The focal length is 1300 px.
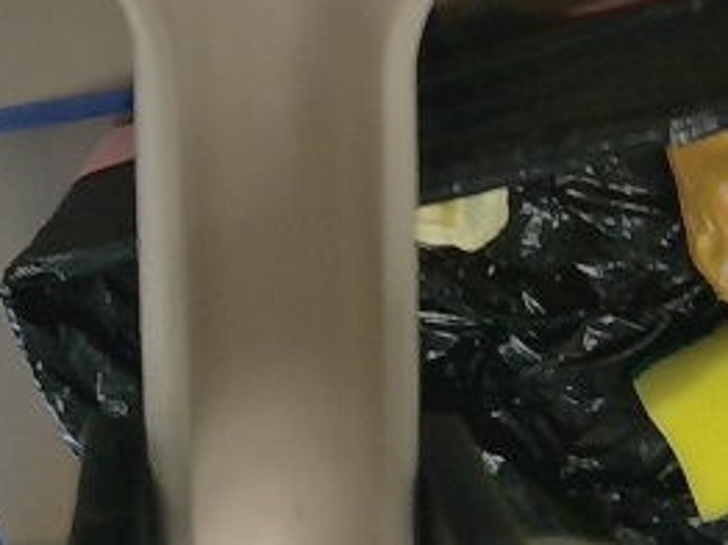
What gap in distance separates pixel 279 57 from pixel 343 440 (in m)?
0.04

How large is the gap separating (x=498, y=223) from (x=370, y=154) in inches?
12.07

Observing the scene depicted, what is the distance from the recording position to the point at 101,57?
47.3 cm

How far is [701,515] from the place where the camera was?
50.2 cm

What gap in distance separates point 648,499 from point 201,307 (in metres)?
0.40

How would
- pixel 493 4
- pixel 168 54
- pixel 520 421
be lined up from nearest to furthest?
pixel 168 54 → pixel 493 4 → pixel 520 421

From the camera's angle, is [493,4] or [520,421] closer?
[493,4]

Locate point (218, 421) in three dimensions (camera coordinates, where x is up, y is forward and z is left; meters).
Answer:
(-0.017, 0.146, 0.016)

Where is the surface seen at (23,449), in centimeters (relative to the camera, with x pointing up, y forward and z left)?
(-8.4, 60.9, 16.1)

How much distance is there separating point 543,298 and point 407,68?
333mm

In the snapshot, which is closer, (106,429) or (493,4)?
(106,429)

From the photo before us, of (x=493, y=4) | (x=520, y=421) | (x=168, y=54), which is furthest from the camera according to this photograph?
(x=520, y=421)

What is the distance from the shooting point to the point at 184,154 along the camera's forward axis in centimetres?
14.3

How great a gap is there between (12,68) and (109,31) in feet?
0.14

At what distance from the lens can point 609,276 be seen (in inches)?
18.24

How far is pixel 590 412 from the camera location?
49.5 cm

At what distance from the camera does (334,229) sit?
0.475ft

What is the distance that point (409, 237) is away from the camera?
0.476 ft

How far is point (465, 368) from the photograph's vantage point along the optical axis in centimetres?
48.9

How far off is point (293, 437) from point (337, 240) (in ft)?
0.07

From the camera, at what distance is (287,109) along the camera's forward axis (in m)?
0.14

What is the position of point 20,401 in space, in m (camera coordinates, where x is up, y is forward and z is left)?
(-0.060, 0.591, 0.158)
